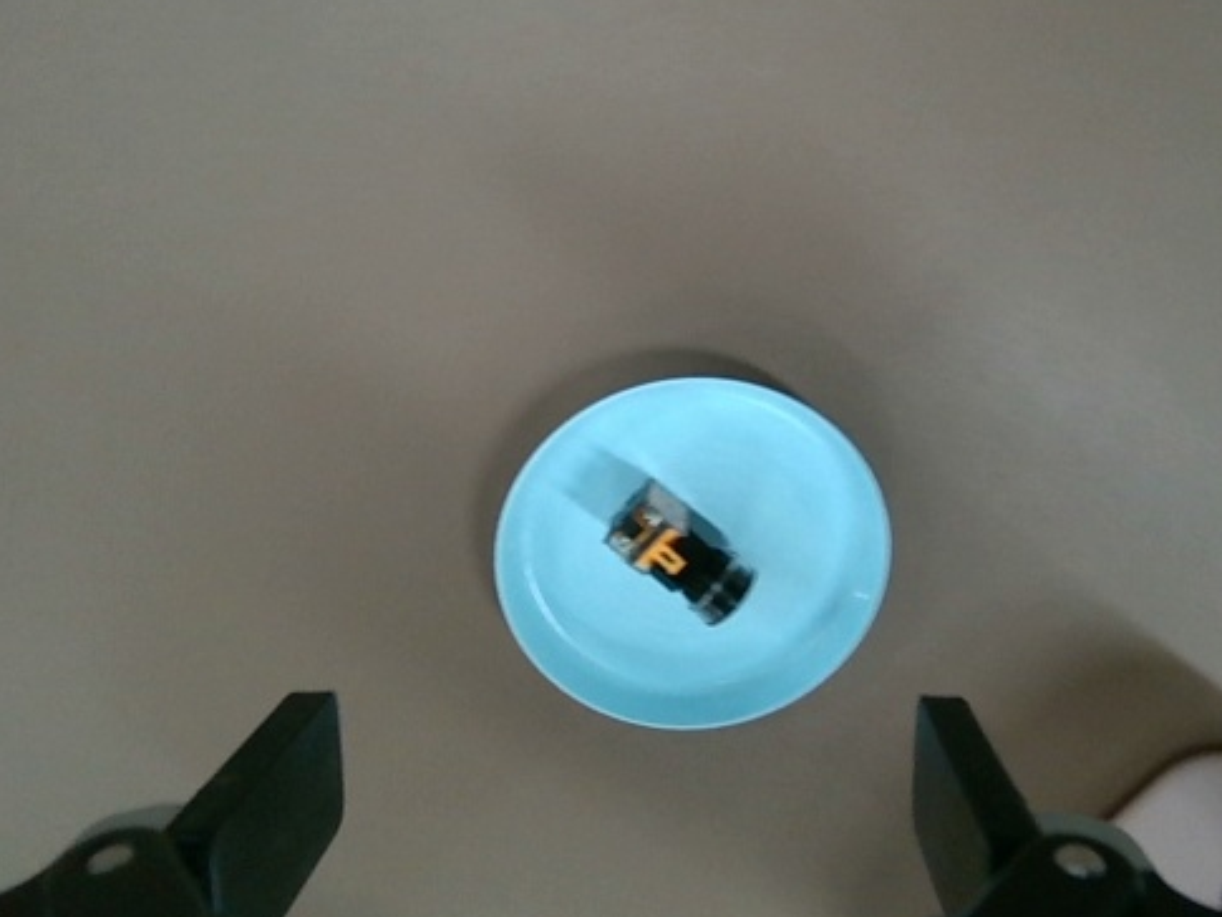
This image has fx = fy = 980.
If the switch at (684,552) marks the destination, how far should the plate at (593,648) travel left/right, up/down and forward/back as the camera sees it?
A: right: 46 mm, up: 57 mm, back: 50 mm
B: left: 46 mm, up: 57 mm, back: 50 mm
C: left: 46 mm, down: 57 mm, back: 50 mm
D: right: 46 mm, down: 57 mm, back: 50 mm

A

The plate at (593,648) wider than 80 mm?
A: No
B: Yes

B

